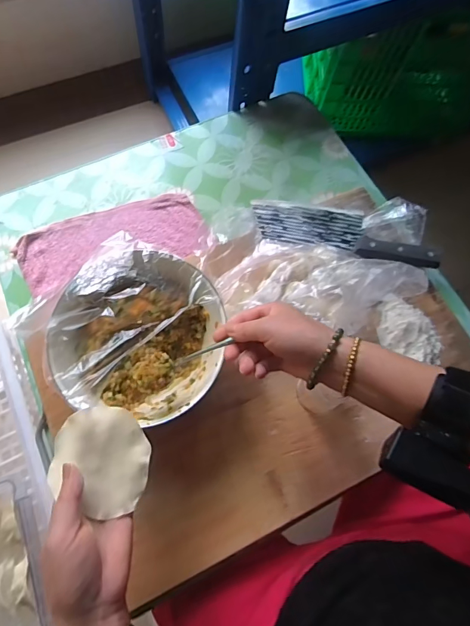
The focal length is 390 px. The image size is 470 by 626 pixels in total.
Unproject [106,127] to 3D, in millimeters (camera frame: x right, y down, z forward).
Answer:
(-423, -613, 1210)

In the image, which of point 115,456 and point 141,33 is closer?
point 115,456

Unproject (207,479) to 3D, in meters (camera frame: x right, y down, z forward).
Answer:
(-0.035, 0.195, 0.498)

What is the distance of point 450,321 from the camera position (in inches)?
22.09

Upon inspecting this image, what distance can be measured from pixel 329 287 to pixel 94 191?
39.7cm

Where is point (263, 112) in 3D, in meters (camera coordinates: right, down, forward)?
(0.051, -0.364, 0.674)

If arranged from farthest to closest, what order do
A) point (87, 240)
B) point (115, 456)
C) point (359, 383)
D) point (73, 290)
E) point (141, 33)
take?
point (141, 33) → point (87, 240) → point (73, 290) → point (115, 456) → point (359, 383)

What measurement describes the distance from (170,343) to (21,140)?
1142 mm

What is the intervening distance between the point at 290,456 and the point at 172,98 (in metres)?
1.096

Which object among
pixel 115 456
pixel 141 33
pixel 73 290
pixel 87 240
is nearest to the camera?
pixel 115 456

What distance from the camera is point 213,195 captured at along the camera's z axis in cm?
61.6

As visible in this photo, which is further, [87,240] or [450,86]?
[450,86]

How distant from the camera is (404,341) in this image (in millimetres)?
541

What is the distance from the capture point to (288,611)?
0.391 meters

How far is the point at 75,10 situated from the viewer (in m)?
1.131

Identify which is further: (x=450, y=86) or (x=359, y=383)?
(x=450, y=86)

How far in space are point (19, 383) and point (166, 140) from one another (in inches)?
18.28

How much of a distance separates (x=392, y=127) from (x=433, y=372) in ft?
3.444

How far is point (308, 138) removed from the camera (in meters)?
0.660

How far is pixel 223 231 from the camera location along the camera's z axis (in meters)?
0.591

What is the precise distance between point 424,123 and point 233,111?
723 mm

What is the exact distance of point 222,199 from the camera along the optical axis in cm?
61.5

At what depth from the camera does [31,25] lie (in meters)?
1.128
